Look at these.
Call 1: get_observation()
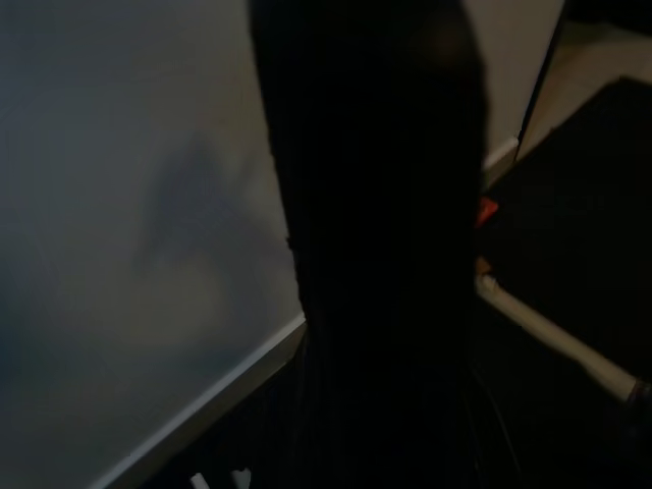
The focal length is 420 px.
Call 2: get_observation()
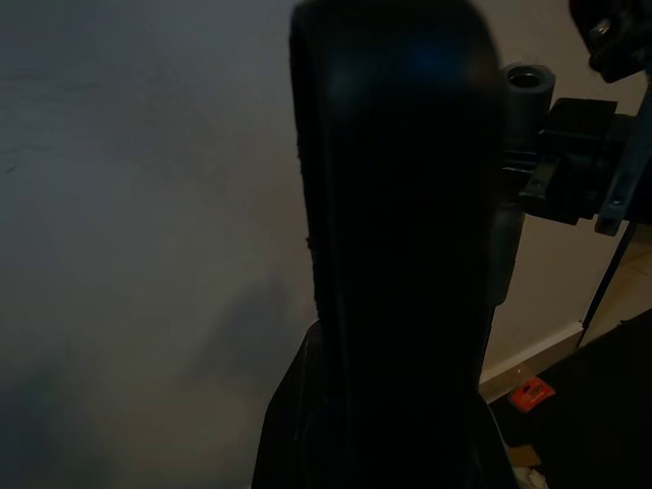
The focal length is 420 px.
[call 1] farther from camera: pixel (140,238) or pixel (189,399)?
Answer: Pixel (189,399).
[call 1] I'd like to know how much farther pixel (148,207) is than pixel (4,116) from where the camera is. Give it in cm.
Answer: 13.2 cm.
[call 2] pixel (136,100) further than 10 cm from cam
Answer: Yes.
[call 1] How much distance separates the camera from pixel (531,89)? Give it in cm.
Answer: 93.0 cm.
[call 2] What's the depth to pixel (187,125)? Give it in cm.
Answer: 33.3 cm.
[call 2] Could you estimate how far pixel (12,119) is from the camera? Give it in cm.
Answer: 27.9 cm.
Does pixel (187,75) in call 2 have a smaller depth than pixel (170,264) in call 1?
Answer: Yes.
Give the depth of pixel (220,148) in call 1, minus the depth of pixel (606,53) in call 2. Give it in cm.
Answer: 29.6 cm.
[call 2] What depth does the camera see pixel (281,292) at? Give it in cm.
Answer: 47.7 cm.
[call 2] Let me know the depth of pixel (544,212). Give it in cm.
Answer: 20.5 cm.
